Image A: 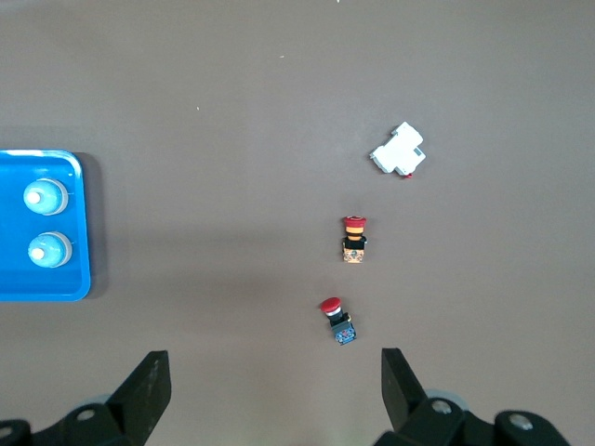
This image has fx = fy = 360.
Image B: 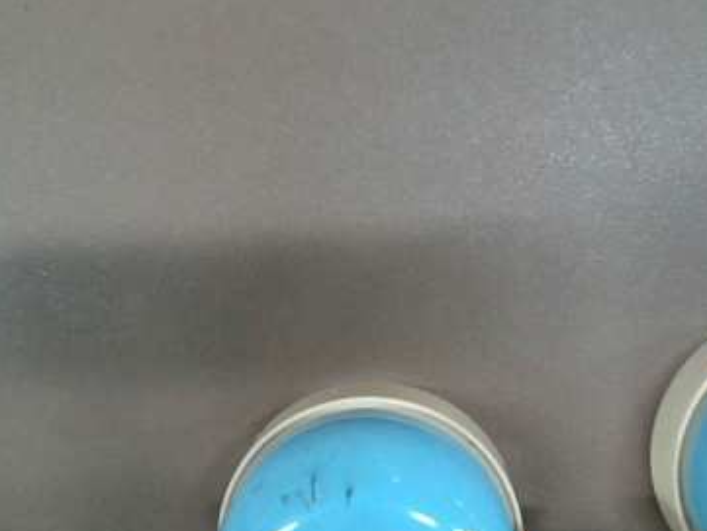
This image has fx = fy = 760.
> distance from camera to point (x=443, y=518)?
12.6 centimeters
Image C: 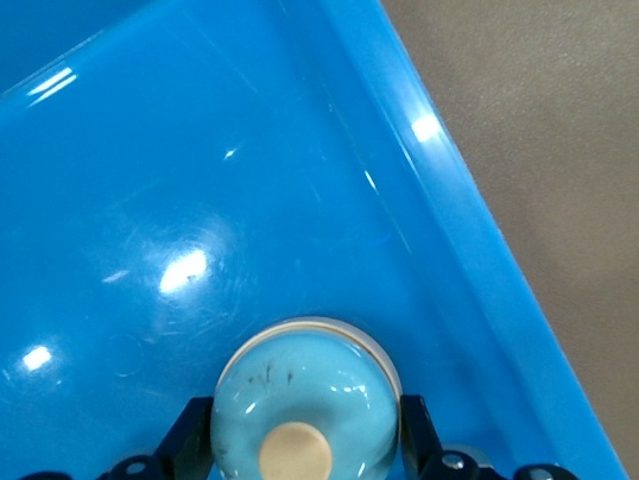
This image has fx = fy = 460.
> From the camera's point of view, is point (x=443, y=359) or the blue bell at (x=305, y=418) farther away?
point (x=443, y=359)
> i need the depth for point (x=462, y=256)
12.5 centimeters
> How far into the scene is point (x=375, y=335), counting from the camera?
15.7 centimeters
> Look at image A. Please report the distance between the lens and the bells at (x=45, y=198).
59.4 centimeters
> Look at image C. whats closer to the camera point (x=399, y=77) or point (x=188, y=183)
point (x=399, y=77)
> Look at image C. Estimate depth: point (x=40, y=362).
17.9 centimeters
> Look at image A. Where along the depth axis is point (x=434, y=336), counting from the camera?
65.4 centimeters
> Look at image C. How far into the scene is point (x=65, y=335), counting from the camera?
17.7 centimeters
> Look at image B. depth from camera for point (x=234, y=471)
16.8 centimeters
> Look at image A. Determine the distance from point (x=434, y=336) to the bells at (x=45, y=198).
71.8 centimeters
